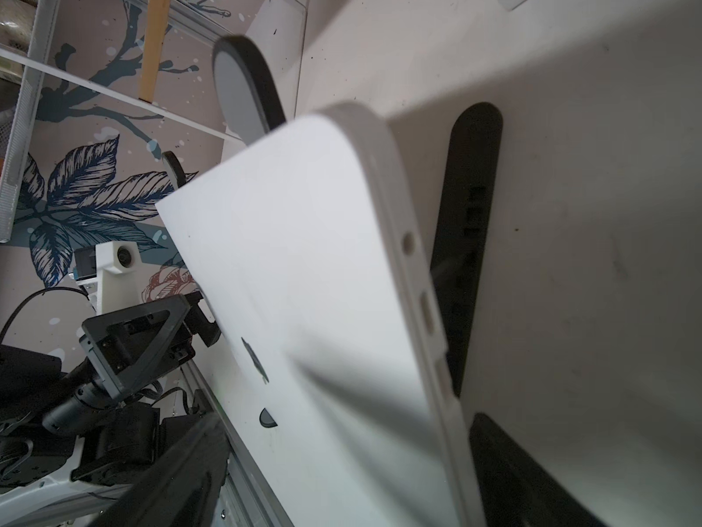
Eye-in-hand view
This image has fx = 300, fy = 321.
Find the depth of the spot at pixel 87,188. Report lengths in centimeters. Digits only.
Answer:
60.4
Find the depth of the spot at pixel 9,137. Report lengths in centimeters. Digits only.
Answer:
47.6
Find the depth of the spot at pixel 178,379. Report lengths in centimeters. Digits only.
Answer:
61.0
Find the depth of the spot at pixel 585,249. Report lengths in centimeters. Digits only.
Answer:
12.5
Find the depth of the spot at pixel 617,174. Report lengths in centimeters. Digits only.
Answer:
12.0
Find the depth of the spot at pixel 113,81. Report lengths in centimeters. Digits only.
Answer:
62.3
